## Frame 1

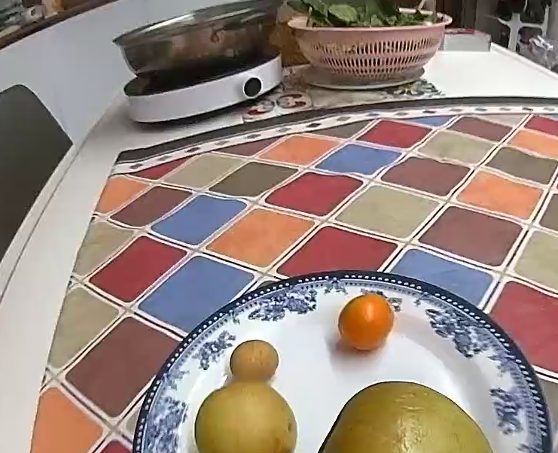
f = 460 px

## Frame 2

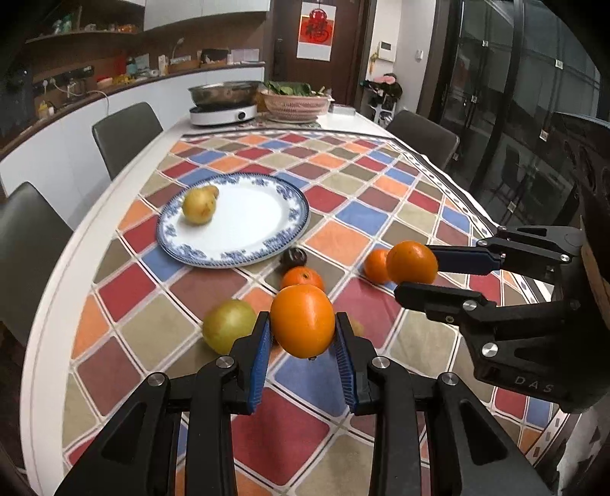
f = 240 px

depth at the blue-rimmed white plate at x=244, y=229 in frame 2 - 29.9cm
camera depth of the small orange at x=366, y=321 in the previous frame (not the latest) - 24.7cm
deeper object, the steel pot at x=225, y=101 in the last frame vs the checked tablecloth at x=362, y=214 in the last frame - the steel pot
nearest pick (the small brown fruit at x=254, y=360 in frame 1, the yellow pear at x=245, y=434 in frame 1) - the yellow pear
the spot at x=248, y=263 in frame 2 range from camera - 24.6cm
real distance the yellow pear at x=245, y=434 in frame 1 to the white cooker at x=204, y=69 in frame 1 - 56.4cm
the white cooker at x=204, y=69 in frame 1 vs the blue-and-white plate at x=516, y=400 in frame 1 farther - the white cooker
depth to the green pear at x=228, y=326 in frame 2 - 16.2cm
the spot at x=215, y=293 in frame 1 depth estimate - 33.2cm
